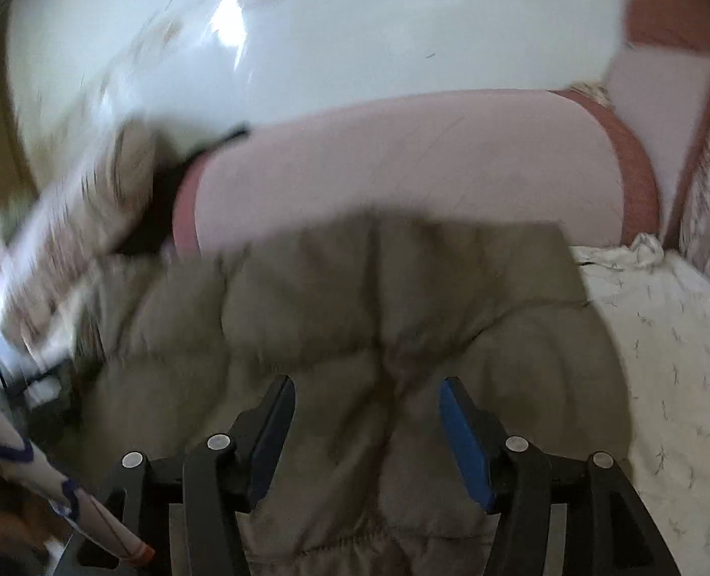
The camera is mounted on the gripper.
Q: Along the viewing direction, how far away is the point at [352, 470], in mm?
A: Roughly 129 mm
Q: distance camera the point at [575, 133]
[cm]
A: Roughly 30.5 cm
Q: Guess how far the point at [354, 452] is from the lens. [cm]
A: Roughly 13.7 cm
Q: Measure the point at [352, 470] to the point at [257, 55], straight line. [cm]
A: Roughly 72.4 cm
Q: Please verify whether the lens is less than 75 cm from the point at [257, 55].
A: Yes
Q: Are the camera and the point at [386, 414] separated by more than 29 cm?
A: No
